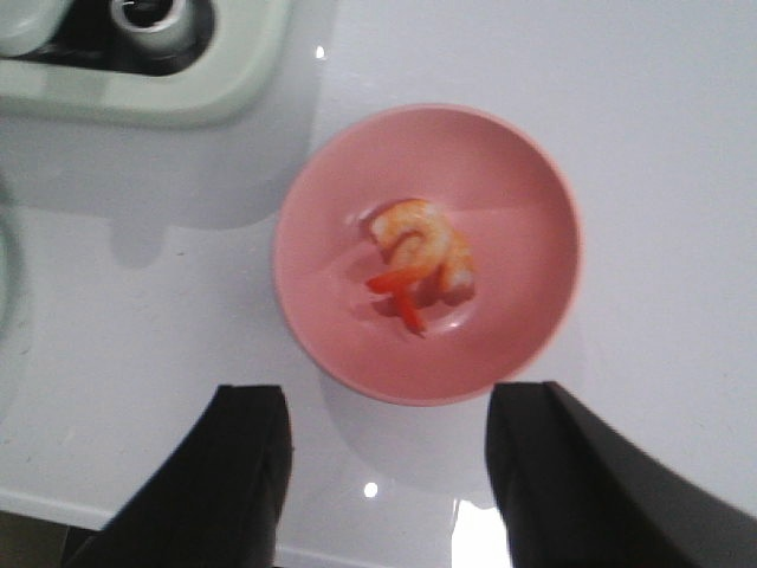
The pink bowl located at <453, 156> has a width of 136 mm.
